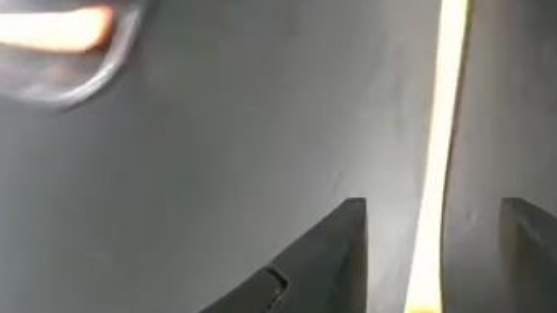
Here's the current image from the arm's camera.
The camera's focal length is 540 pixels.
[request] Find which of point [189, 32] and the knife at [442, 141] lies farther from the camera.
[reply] Point [189, 32], by depth.
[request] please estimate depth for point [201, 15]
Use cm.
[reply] It's roughly 21.4 cm from the lens.
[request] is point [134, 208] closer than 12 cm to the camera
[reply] no
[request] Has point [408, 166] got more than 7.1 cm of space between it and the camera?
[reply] yes
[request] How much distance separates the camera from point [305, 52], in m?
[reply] Close to 0.192 m.
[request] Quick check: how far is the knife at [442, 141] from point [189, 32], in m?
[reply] That's roughly 0.106 m.
